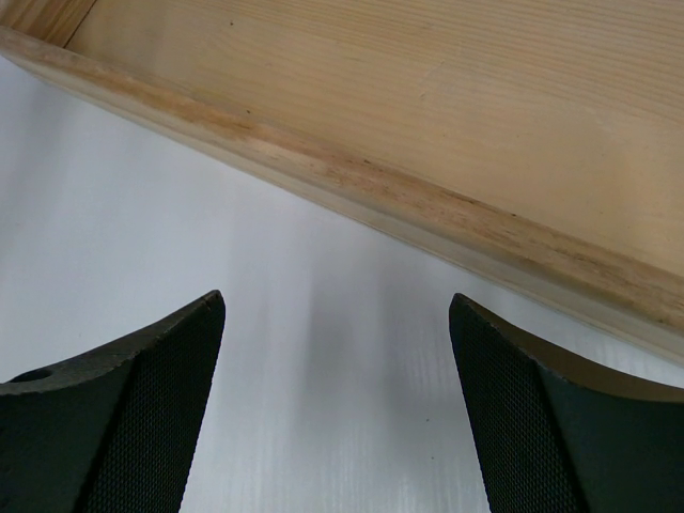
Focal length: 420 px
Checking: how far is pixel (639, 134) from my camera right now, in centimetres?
18.9 centimetres
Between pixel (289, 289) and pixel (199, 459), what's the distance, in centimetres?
9.9 centimetres
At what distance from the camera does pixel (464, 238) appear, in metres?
0.157 metres
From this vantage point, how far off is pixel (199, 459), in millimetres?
216 millimetres
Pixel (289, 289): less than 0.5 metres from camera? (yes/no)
yes
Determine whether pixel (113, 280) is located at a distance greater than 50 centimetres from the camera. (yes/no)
no
